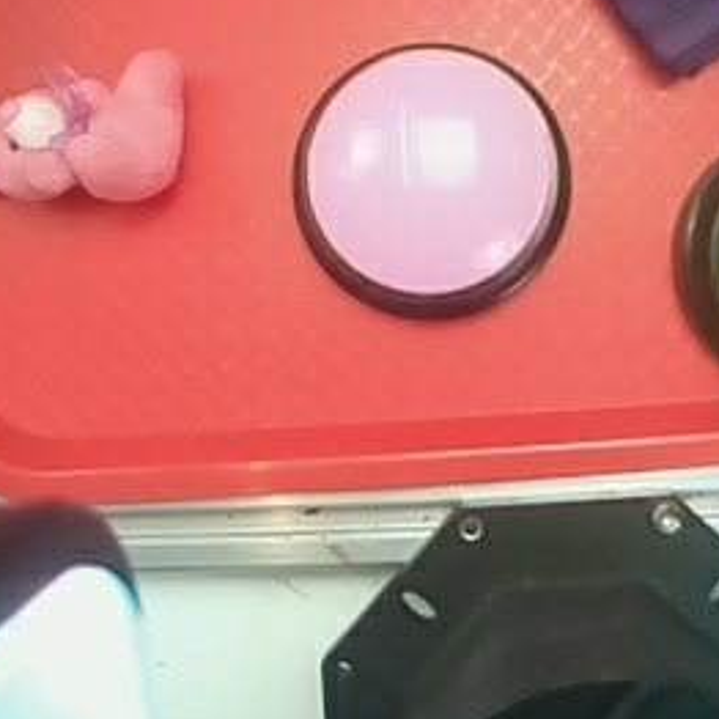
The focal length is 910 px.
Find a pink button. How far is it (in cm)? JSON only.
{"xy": [432, 174], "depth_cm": 26.1}
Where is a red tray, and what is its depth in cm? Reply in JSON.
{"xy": [484, 388], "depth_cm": 28.3}
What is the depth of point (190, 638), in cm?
28.6
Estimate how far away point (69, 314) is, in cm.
28.8
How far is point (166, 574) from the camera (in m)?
0.29
